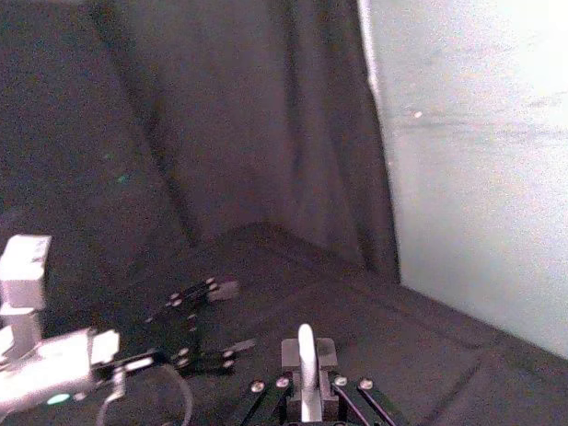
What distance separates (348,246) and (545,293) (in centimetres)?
42.5

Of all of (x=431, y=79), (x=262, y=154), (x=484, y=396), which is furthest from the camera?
(x=262, y=154)

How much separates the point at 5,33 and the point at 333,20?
0.585 metres

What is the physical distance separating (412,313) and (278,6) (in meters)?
0.631

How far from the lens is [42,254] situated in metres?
0.259

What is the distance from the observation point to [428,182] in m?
0.795

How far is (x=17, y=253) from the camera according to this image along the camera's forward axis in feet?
0.823

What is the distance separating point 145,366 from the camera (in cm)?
34.9

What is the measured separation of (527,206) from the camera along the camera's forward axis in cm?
63.8

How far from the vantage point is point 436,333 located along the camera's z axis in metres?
0.435

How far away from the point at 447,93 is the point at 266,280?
48.4 centimetres

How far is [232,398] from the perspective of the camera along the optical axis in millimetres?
421

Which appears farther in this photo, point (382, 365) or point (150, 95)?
point (150, 95)

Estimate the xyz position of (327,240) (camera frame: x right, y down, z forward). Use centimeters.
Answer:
(11.1, 7.1, 93.6)

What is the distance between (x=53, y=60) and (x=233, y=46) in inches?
12.80

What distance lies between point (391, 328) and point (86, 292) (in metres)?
0.610

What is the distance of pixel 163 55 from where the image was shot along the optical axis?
0.698 metres

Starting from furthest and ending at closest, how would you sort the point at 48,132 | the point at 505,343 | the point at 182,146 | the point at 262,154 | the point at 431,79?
the point at 262,154 → the point at 182,146 → the point at 431,79 → the point at 48,132 → the point at 505,343

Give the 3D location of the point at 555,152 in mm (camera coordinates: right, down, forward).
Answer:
(431, -97, 572)

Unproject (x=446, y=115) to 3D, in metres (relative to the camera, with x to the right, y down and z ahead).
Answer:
(0.315, -0.189, 0.698)

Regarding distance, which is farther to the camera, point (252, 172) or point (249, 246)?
point (252, 172)

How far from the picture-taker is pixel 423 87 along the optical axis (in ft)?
2.349

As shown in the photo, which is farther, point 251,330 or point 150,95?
point 150,95
